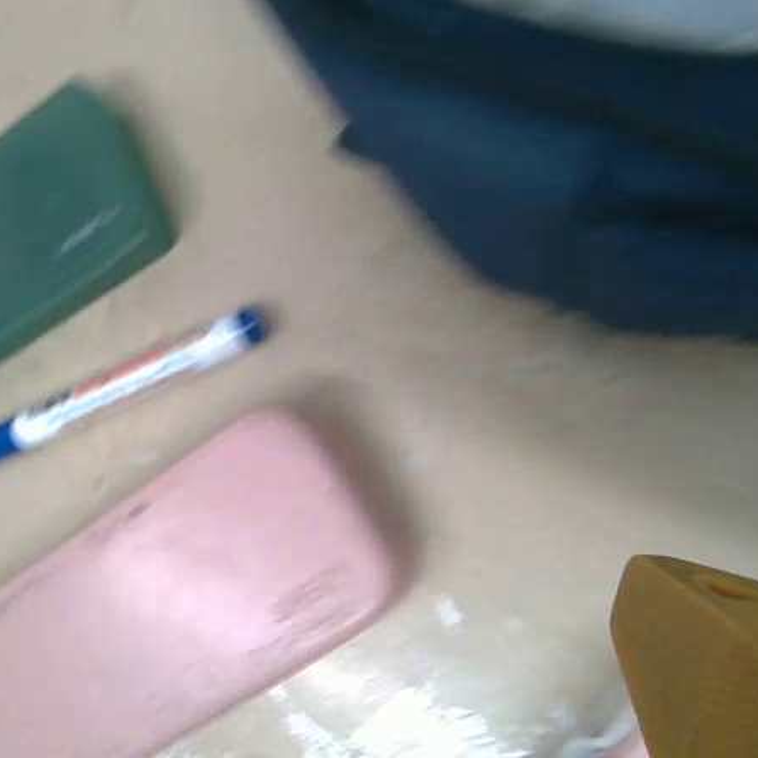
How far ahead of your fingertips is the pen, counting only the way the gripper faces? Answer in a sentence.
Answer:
Along the tool axis, the pen sits beyond the tool tip by 5.4 inches.
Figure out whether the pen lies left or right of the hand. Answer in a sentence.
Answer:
For alignment with the pen, the direction of travel is left.
